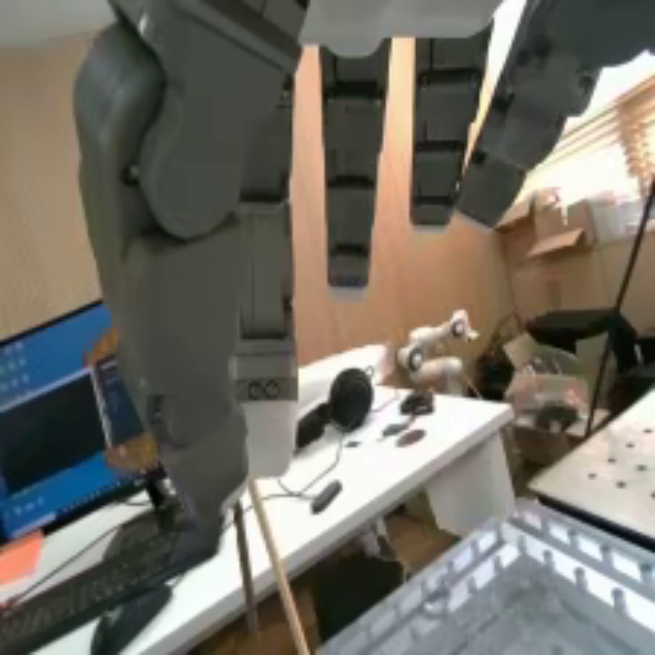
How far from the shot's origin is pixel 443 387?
103.34 inches

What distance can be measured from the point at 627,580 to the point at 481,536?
0.10 m

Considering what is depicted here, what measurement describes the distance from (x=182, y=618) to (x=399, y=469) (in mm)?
351

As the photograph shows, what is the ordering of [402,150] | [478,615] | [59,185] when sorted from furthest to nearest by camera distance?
1. [402,150]
2. [59,185]
3. [478,615]

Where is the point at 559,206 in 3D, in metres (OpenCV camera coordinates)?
(1.587, -0.628, 2.767)

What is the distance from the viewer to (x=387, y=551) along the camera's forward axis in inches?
38.54

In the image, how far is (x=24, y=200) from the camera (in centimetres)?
219.8

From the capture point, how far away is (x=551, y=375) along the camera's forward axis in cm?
205.1

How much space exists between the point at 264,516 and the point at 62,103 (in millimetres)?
2759

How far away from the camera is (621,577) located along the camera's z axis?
24.2 centimetres

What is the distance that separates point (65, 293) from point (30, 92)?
87.3cm

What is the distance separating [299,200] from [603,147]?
1929mm

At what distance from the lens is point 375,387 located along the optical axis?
1140 mm

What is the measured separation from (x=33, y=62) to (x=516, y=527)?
2918 millimetres

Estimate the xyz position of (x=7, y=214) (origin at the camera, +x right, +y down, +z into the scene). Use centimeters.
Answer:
(-177.1, -45.7, 216.8)

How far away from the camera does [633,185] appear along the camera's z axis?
237.2cm

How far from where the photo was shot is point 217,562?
2.012 ft

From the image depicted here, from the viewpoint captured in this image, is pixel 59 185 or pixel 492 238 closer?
pixel 59 185

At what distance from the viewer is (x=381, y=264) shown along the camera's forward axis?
2716 mm

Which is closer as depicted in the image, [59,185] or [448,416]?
[448,416]

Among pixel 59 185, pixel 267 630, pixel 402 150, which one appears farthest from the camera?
pixel 402 150

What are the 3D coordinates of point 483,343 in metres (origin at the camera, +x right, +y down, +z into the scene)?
(1.130, 0.099, 2.970)

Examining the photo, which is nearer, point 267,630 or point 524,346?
point 267,630
